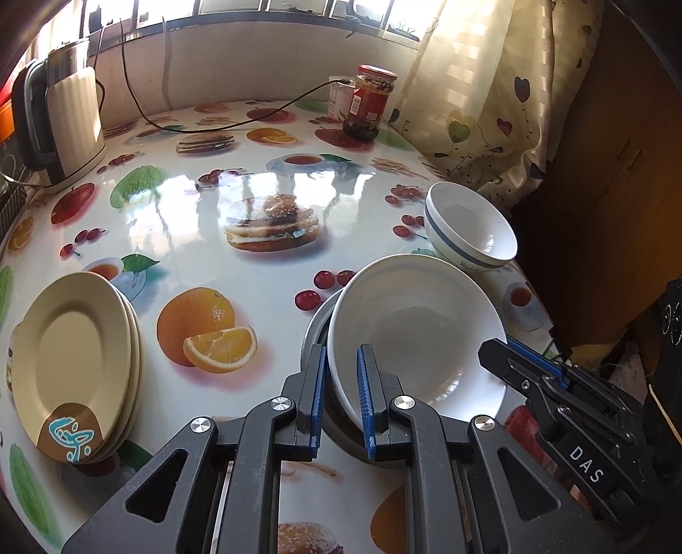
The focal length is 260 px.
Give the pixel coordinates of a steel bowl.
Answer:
(313,324)

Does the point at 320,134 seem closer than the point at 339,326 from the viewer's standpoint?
No

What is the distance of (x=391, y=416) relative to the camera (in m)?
0.075

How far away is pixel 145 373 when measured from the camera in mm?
142

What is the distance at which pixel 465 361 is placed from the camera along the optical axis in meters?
0.149

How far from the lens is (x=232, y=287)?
0.648 ft

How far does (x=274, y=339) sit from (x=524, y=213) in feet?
3.199

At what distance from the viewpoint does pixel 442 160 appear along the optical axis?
524 millimetres

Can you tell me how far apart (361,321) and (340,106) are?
447 millimetres

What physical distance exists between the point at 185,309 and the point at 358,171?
0.910ft

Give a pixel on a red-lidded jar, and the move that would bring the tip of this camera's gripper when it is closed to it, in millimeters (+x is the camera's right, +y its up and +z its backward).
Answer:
(369, 102), offset (50, 331, -214)

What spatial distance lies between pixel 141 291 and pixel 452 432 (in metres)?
0.230

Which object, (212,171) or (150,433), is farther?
(212,171)

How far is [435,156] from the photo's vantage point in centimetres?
52.9

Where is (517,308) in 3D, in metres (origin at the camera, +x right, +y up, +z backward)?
(0.212, -0.027, -0.258)

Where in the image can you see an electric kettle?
(60,115)

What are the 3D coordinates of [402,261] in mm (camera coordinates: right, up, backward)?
(37, 14, -150)

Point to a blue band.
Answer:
(455,247)

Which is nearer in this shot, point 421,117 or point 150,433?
point 150,433

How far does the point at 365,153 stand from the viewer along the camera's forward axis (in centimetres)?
37.7

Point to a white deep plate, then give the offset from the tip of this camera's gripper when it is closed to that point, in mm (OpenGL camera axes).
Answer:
(419, 328), offset (51, 8, -27)

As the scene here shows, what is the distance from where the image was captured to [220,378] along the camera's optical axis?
0.157 metres
